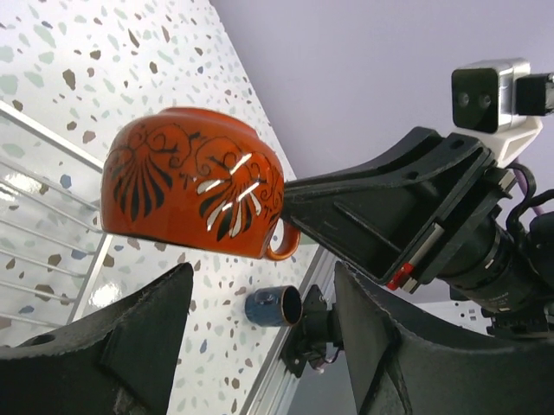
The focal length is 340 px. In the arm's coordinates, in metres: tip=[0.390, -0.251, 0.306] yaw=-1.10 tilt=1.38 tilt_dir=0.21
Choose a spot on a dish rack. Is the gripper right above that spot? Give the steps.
Dish rack: pixel (45, 218)
Spot straight below the gripper: (12, 312)
Offset right in the image ~ 0.003 m
Offset up in the image ~ 0.094 m
Image right, in the arm's axes = (cos(yaw), sin(yaw)) = (cos(-1.10), sin(-1.10)) = (0.454, -0.891)
Image up, in the arm's axes = (-sin(yaw), cos(yaw)) = (0.891, 0.454)
Move = offset right * image right + offset up * image up = 0.003 * (0.454, -0.891) + 0.094 * (0.891, 0.454) = (0.085, 0.040) m
New position = tip + move = (0.390, -0.251) + (0.085, 0.040) = (0.475, -0.211) m
Length of the move = sqrt(0.085**2 + 0.040**2) = 0.094 m
Lined up (within 0.02 m)? 0.094 >= 0.02, so no
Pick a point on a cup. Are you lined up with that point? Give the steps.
Cup: pixel (193, 181)
Spot straight below the gripper: (12, 312)
Offset right in the image ~ -0.044 m (as if seen from straight overhead; perspective puts the point's pixel right of the landing spot)
Offset up in the image ~ 0.022 m
Image right, in the arm's axes = (cos(yaw), sin(yaw)) = (cos(-1.10), sin(-1.10)) = (0.454, -0.891)
Image up, in the arm's axes = (-sin(yaw), cos(yaw)) = (0.891, 0.454)
Move = offset right * image right + offset up * image up = -0.044 * (0.454, -0.891) + 0.022 * (0.891, 0.454) = (0.000, 0.049) m
New position = tip + move = (0.390, -0.251) + (0.000, 0.049) = (0.390, -0.202) m
Length of the move = sqrt(0.000**2 + 0.049**2) = 0.049 m
Lined up (within 0.02 m)? 0.049 >= 0.02, so no
